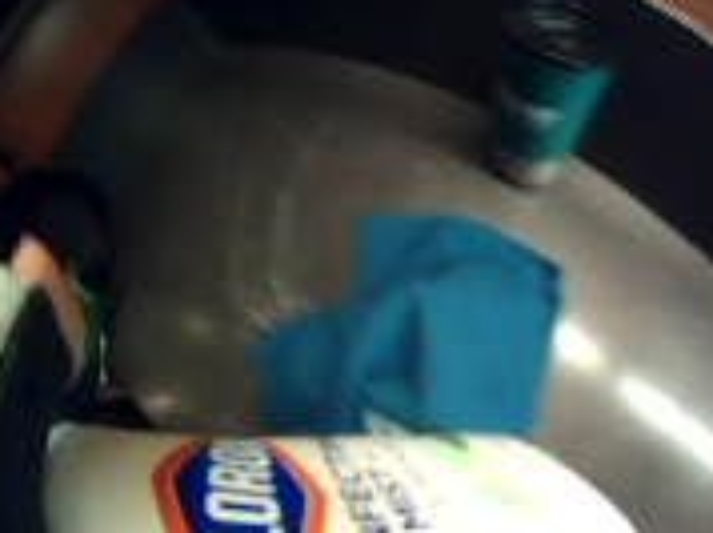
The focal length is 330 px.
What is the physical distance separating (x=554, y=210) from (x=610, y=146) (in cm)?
10.0

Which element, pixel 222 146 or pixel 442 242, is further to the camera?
pixel 222 146

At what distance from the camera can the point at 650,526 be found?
0.17m

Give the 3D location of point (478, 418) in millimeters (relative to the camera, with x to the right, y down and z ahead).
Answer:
(98, 125, 236)

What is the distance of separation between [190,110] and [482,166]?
51.9 cm

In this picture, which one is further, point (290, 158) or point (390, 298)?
point (290, 158)

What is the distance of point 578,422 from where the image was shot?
0.24 meters

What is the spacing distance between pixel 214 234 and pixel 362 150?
21.5 cm

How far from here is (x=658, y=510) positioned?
0.17 m

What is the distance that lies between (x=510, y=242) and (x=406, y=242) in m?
0.10

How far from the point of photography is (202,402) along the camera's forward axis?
1.176 feet

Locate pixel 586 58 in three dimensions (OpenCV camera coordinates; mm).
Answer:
(156, -164, 170)

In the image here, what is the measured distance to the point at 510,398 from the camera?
23.4 cm

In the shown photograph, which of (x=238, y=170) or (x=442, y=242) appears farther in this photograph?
(x=238, y=170)

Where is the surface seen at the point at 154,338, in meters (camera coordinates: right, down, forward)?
(-0.286, 0.087, 0.400)

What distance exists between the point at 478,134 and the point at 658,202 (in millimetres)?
226

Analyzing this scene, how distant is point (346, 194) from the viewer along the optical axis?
14.79 inches

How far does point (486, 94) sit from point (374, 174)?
170mm

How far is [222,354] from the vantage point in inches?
14.40

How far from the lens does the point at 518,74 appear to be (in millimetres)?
213

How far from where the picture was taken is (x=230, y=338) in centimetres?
36.8
